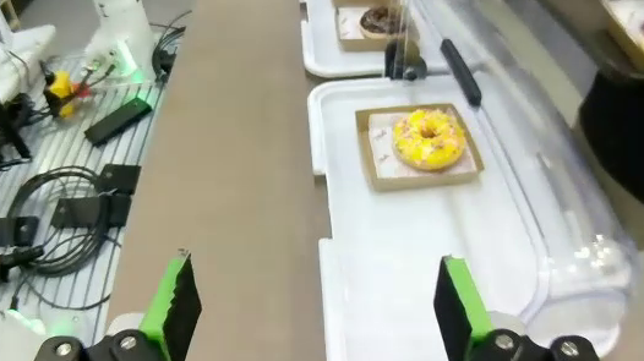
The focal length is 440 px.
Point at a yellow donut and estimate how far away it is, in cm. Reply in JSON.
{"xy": [430, 140], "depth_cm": 54.7}
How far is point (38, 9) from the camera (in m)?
3.29
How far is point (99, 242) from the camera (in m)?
0.69
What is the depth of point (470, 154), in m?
0.54
